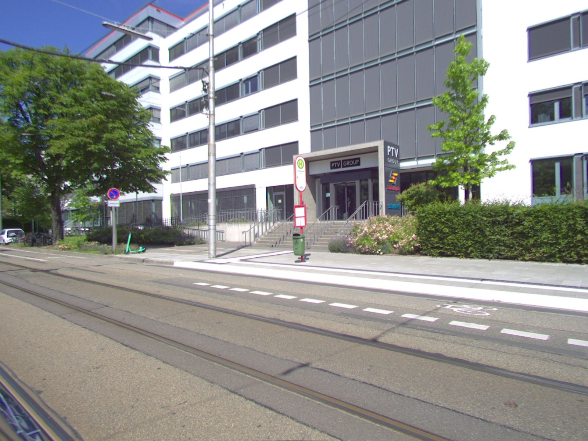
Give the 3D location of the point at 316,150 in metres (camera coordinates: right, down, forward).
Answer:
(1.55, -4.71, 25.26)

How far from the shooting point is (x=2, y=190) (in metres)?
39.0

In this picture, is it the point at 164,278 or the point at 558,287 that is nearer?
the point at 558,287

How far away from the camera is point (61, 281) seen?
33.5 feet

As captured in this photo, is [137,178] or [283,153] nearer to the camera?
[137,178]

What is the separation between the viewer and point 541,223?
1070cm

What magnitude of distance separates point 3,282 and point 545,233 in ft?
50.4

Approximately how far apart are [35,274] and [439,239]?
1343cm

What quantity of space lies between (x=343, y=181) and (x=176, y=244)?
37.1ft

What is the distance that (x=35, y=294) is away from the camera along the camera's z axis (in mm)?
8318

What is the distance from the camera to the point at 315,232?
19.7 metres

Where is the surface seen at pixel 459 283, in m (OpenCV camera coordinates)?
(3.55, 1.32, 7.85)

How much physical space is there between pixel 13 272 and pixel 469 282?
14099 mm

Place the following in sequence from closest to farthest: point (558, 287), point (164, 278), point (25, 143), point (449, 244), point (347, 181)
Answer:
point (558, 287)
point (164, 278)
point (449, 244)
point (347, 181)
point (25, 143)

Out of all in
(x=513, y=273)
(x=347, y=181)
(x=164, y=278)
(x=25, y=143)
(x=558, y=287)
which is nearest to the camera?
(x=558, y=287)

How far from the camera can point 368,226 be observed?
15.6m

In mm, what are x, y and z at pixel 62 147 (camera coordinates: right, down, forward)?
(-11774, -3629, 18624)

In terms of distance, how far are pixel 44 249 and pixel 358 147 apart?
23.9 meters

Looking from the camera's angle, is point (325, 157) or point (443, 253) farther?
point (325, 157)

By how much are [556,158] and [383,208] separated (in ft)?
26.7

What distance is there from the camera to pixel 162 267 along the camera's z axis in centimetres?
1384

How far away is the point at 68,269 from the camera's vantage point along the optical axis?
13047 mm

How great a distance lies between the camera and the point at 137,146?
23601 mm
